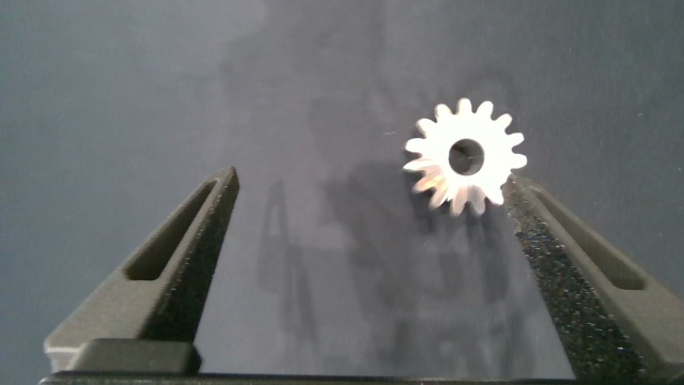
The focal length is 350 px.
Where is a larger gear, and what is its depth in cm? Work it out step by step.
Location: (466, 162)
Opposite edges: (433, 207), (492, 107)
Apparent size = sqrt((492 - 433)^2 + (207 - 107)^2) = 116 px
True size: about 5.8 cm
Distance = focal length * true size / apparent size = 350 * 5.8 / 116 = 17.5 cm
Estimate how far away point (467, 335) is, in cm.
18.5
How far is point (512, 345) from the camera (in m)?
0.18
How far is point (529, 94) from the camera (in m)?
0.18
